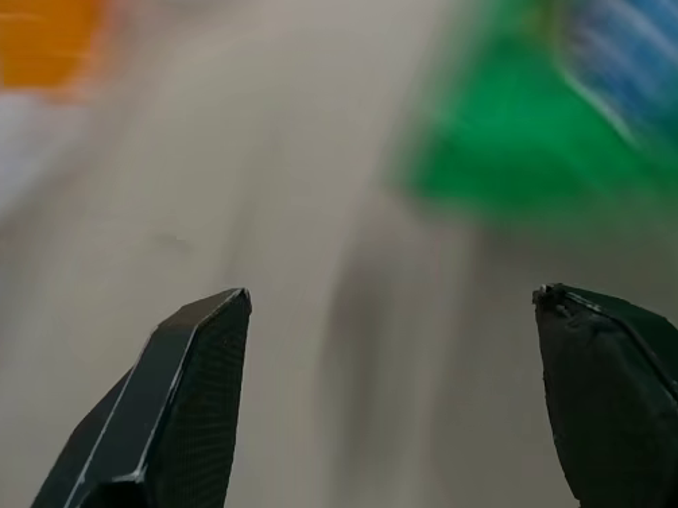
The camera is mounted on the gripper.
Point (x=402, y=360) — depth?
13.9 cm

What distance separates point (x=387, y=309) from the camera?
14.7 cm

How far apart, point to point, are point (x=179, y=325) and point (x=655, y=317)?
6.7 cm

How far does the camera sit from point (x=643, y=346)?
6.8 cm

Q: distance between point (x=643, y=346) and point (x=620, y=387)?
0.6 cm

